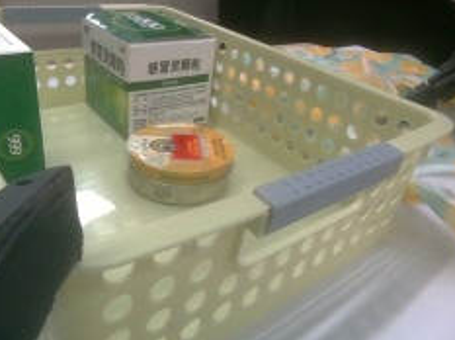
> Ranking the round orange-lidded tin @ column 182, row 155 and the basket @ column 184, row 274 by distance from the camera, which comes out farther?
round orange-lidded tin
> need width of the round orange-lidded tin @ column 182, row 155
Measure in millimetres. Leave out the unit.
65
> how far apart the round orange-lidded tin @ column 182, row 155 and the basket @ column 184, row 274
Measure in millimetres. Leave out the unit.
137
